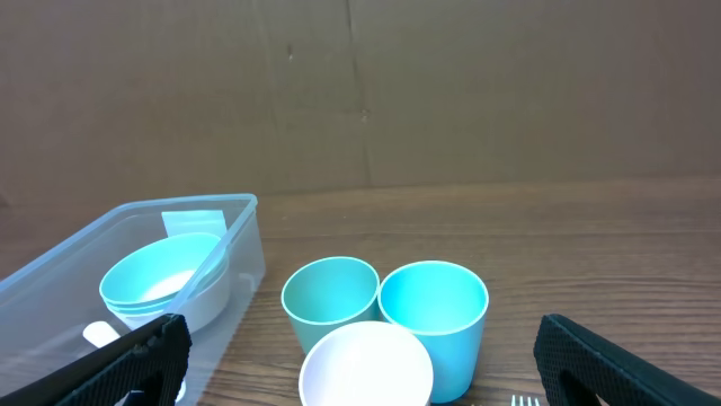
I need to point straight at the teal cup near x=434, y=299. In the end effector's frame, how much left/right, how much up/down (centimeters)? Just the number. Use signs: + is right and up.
6.1, -12.4

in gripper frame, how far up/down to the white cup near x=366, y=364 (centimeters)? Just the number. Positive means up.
-11.3

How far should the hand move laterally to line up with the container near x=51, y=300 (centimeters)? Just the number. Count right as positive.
-29.5

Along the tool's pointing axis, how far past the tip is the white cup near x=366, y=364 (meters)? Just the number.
0.090

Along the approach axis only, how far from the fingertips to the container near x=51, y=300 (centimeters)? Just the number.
20.2

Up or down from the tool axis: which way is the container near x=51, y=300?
down

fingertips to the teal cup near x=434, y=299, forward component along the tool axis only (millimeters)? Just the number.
165

